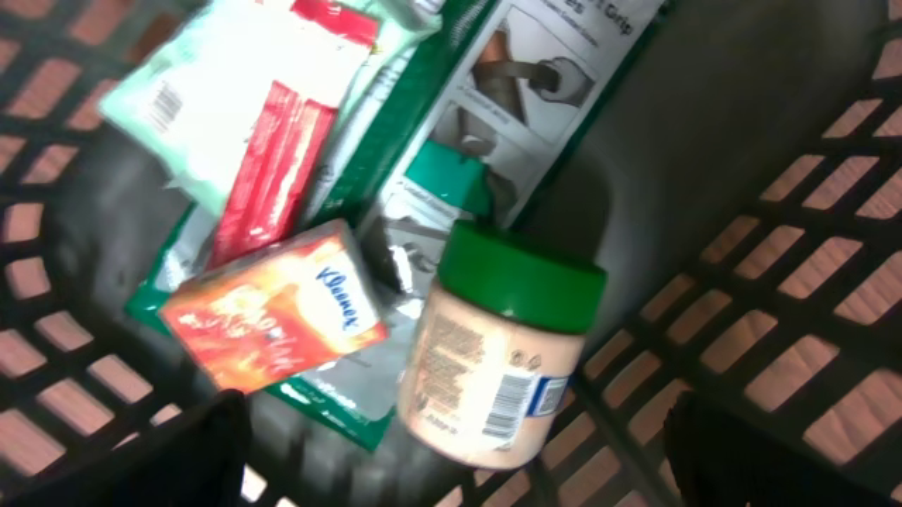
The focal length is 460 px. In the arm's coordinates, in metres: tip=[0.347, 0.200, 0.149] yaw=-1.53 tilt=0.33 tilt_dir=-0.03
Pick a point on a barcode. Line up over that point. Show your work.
Barcode: pixel (512, 399)
Where the gripper would land: (447, 323)
Error right in the image ≈ 0.023 m
Error up in the image ≈ -0.025 m
Image right, in the arm's axes = (cos(yaw), sin(yaw)) = (cos(-1.53), sin(-1.53)) = (0.041, -0.999)
Image up, in the arm's axes = (-sin(yaw), cos(yaw)) = (0.999, 0.041)
Move = error right · image right + error up · image up = 0.023 · (0.041, -0.999) + (-0.025) · (0.999, 0.041) = (-0.024, -0.024) m
Target = tip + move = (0.347, 0.200) + (-0.024, -0.024) = (0.323, 0.176) m
Length of the move = √((-0.024)² + (-0.024)²) = 0.034 m
Lined up to begin with (within 0.02 m)? 0.034 ≥ 0.02, so no
